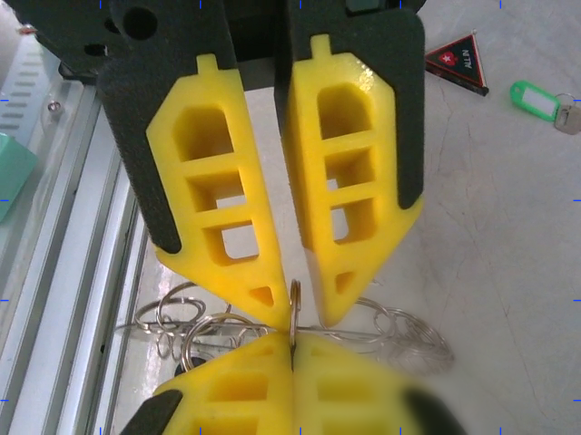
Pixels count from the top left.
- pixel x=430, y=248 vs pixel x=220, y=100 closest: pixel x=220, y=100
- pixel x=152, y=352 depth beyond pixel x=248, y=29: 14.6 cm
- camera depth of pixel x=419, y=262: 25.3 cm
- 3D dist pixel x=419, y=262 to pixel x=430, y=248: 1.4 cm
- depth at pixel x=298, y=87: 7.0 cm
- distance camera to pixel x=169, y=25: 6.5 cm
